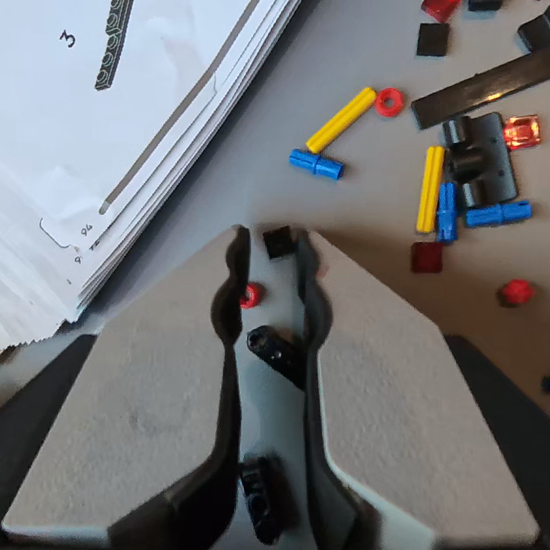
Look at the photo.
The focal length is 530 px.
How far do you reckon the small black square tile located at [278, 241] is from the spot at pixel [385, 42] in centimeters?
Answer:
6.4 cm.
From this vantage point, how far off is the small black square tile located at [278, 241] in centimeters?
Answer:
15.5 cm.
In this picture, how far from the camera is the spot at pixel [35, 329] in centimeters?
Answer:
16.2 cm.
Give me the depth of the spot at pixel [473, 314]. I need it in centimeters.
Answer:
14.6 cm.
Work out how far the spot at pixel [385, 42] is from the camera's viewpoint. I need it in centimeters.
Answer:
15.1 cm.
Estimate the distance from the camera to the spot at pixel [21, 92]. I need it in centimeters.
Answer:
16.2 cm.
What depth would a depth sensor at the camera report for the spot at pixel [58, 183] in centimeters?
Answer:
15.6 cm.
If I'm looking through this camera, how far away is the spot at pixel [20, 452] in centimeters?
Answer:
7.3 cm.
